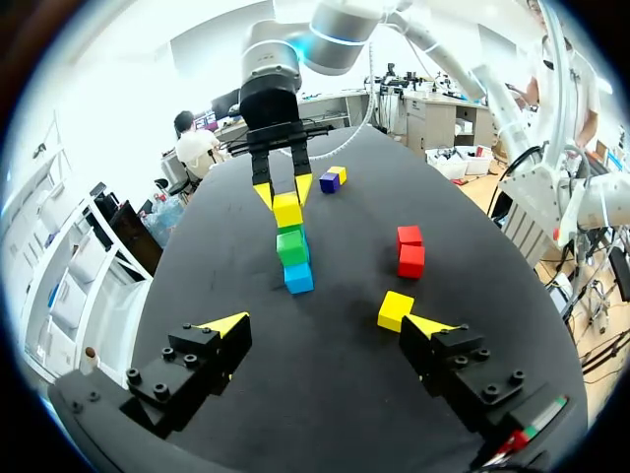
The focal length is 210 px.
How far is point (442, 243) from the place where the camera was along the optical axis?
27.9cm

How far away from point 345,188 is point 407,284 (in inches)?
9.85

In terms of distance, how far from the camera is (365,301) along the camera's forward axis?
0.24 meters

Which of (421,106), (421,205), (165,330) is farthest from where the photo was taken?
(421,106)

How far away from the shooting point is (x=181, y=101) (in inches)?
75.42

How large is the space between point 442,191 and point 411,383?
35.8cm

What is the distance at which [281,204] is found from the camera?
0.782ft

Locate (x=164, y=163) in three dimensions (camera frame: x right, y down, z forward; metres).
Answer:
(-2.148, -1.049, 2.029)

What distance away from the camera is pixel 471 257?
0.819ft

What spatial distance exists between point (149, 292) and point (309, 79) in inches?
114.66

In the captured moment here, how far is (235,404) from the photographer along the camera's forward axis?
0.534ft

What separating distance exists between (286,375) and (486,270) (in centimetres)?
29.4

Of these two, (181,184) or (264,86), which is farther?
(181,184)

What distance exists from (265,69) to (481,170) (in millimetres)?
2433

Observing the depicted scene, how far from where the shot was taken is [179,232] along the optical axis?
0.43 meters

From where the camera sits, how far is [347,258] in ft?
0.96

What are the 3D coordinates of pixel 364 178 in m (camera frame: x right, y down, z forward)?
(0.089, -0.138, 0.441)

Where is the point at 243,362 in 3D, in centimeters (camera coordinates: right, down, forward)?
(-9.6, 14.4, 20.3)

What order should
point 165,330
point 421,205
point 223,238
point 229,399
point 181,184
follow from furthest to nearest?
point 181,184 → point 223,238 → point 421,205 → point 165,330 → point 229,399

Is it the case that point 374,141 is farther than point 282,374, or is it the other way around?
point 374,141

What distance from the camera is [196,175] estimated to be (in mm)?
1813

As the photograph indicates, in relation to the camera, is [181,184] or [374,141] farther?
[181,184]

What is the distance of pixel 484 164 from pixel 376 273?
2364 millimetres
